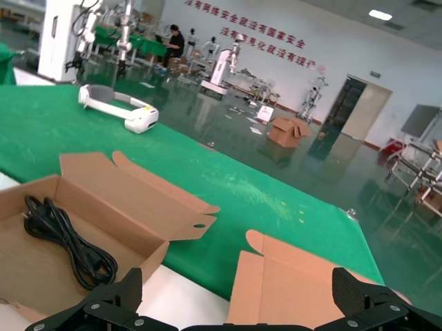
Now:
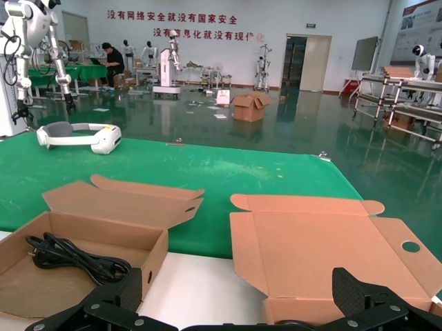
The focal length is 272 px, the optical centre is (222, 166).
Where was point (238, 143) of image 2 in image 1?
[264, 162]
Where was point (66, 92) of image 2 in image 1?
[122, 58]
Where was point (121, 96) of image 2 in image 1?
[170, 79]
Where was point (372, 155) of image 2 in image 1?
[392, 223]
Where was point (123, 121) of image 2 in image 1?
[163, 103]
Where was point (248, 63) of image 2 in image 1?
[300, 90]
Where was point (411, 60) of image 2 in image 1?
out of view
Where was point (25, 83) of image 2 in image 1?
[89, 37]
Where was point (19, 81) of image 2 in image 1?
[84, 34]
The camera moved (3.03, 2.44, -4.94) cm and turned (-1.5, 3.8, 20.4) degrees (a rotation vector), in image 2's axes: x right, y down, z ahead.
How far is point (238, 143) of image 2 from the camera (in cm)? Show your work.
Match in image 1: (264, 162)
Lens distortion: small
Without the rotation = (264, 162) rotated by (1.5, -3.8, -20.4) degrees = (241, 144)
Disparity in x = 241 - 238 = 3 px, too small to triangulate
Depth ≈ 341.8 cm
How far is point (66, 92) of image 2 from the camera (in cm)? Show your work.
Match in image 1: (122, 58)
Lens distortion: small
Without the rotation = (122, 58) rotated by (1.5, -3.8, -20.4) degrees = (66, 93)
Disparity in y = 93 - 92 = 1 px, too small to triangulate
Depth ≈ 259.9 cm
